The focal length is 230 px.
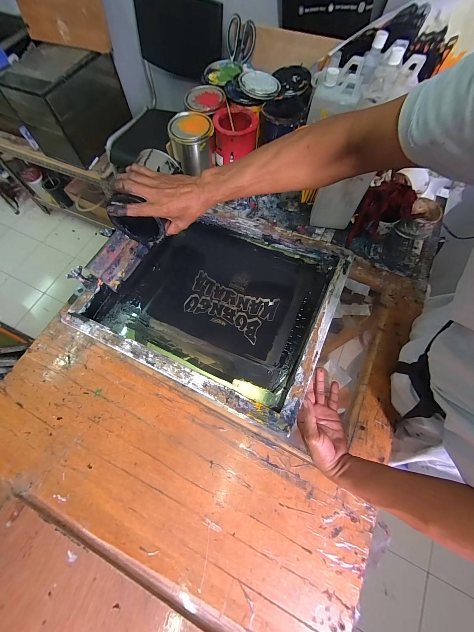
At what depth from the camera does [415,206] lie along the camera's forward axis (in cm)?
64.8

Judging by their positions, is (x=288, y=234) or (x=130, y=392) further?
(x=288, y=234)

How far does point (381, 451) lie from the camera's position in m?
0.430

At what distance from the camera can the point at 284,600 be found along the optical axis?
0.341 metres

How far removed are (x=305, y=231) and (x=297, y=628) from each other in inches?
29.71

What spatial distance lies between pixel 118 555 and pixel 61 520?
0.115 metres

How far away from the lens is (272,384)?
1.452 ft

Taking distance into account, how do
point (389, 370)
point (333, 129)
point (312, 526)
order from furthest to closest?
1. point (389, 370)
2. point (312, 526)
3. point (333, 129)

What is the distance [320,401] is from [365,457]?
0.123 m

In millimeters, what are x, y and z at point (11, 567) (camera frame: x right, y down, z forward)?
(-360, 402, 334)

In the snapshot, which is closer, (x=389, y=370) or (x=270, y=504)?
(x=270, y=504)

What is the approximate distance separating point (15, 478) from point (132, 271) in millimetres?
450

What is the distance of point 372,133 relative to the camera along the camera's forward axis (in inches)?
12.03

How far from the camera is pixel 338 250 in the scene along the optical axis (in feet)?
1.700

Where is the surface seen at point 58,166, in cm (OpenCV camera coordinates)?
(-83.4, -68.8, 106.3)

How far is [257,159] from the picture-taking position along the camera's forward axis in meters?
0.367

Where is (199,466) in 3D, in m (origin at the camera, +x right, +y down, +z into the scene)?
(-0.071, 0.280, 0.410)

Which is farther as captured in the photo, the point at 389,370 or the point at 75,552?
the point at 389,370

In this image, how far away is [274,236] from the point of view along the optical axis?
54.7 centimetres

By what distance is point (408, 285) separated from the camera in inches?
22.37

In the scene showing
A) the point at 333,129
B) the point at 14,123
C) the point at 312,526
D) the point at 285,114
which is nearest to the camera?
the point at 333,129

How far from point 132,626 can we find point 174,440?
0.824ft

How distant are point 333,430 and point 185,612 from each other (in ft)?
1.184
